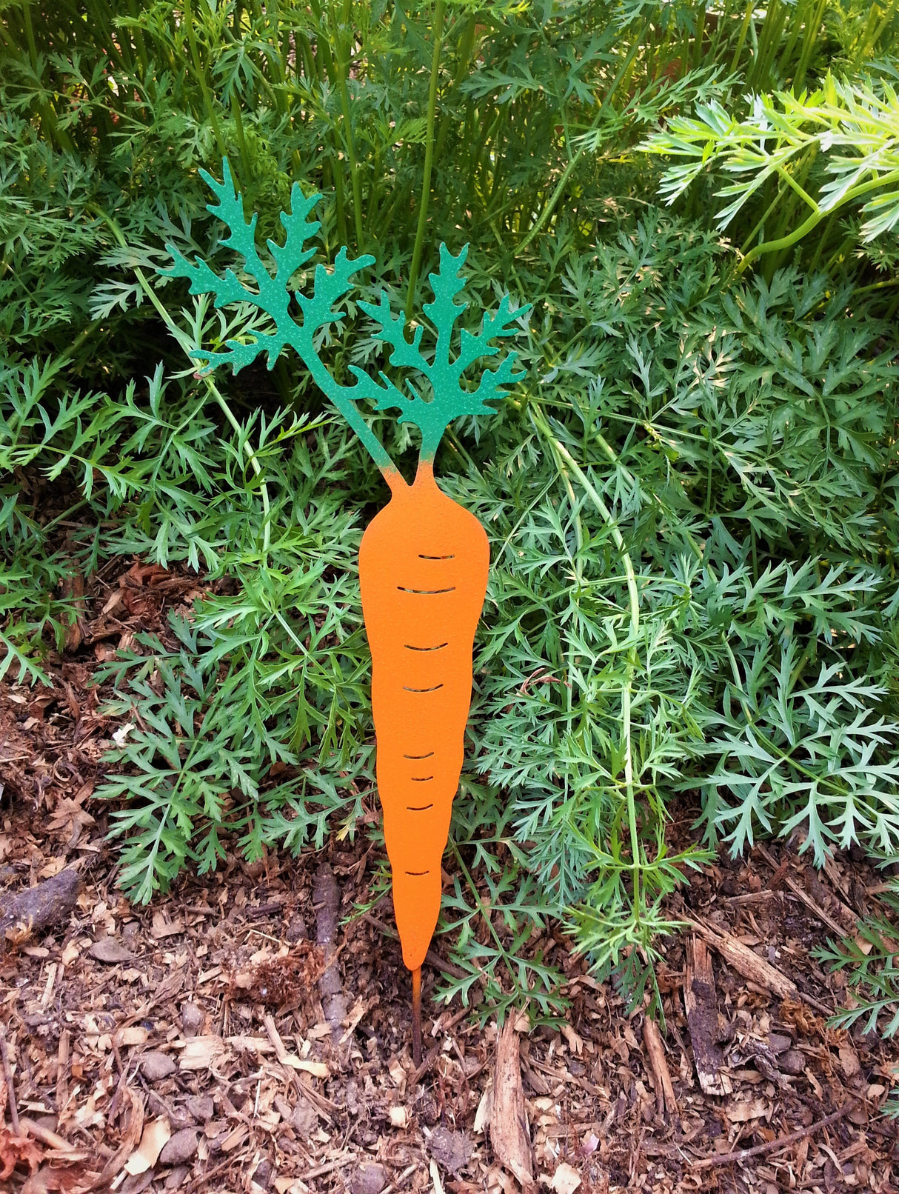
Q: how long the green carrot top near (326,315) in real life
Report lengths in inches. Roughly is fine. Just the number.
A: 6
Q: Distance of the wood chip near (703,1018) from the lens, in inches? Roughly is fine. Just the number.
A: 23
